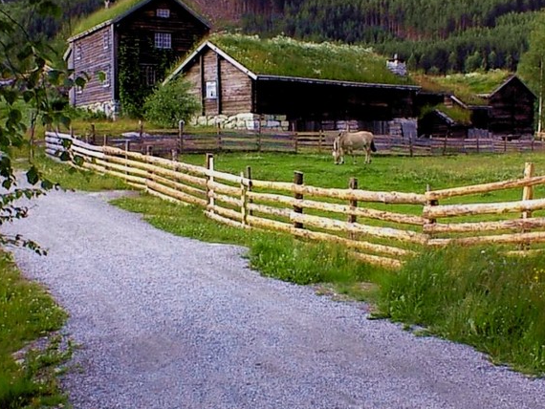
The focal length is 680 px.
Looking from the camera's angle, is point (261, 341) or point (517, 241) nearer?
point (261, 341)

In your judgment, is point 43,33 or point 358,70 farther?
point 358,70

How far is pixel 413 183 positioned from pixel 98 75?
64.4ft

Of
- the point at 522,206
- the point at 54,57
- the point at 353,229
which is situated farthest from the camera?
the point at 353,229

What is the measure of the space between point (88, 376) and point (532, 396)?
3868 mm

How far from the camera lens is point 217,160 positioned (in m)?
29.1

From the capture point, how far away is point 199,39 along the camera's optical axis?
45.3 metres

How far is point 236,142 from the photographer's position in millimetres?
33366

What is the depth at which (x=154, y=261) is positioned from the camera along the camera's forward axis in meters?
11.1

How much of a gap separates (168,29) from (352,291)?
1508 inches

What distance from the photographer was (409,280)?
829 centimetres

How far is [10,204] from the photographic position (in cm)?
583

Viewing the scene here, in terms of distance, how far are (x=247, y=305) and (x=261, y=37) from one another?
38.2m

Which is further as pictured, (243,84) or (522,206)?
(243,84)

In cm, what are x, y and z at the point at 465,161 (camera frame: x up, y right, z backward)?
(207, 938, -3304)

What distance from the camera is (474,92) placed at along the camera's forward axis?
59375 mm

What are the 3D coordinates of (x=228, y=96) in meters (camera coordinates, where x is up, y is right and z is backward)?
(6.11, -2.47, -38.56)

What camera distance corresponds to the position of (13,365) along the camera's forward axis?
6350mm

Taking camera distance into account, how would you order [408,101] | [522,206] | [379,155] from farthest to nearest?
[408,101], [379,155], [522,206]

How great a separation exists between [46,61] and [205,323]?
17.2 feet

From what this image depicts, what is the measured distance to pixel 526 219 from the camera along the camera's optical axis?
8.78 m

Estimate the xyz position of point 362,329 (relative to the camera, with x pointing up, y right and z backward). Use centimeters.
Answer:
(-137, 99, -749)

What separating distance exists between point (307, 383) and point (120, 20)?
39893 millimetres
